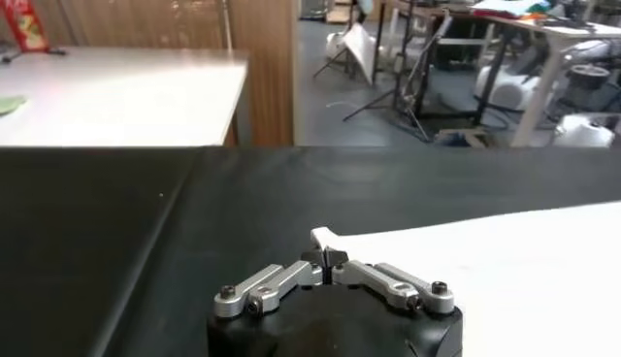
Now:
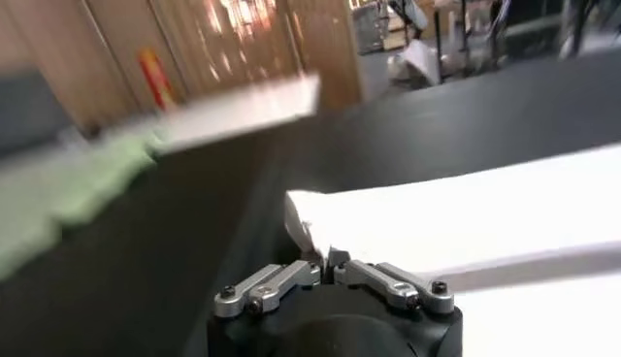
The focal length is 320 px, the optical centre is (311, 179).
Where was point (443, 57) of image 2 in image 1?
[381, 48]
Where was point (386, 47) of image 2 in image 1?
[328, 19]
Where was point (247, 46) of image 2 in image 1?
out of view
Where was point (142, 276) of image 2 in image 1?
out of view
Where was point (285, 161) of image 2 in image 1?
[168, 246]
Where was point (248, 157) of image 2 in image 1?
[118, 216]
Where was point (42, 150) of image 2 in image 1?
out of view
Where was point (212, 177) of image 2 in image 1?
[51, 248]
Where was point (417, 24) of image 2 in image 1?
[363, 8]
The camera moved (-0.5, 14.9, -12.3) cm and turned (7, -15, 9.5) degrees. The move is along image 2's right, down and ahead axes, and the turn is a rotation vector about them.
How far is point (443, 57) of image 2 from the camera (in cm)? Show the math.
Match in image 1: (381, 48)
Lens distortion: small
With the camera's turn undone = (381, 48) rotated by (-7, 15, -9.5) degrees = (449, 65)
Parallax in y = 65 - 57 = 8 px, too small to triangulate
Depth by eye: about 317.0 cm
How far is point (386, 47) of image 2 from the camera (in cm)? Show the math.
Match in image 1: (328, 19)
Lens distortion: small
With the camera's turn undone = (328, 19) rotated by (-7, 15, -9.5) degrees = (388, 53)
Parallax in y = 53 - 47 = 6 px, too small to triangulate
Depth by eye: about 560.4 cm
